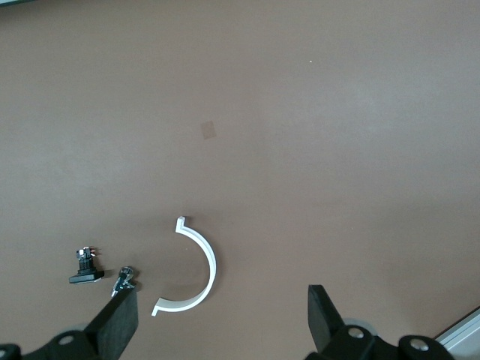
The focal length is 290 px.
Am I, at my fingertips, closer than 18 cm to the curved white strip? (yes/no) no
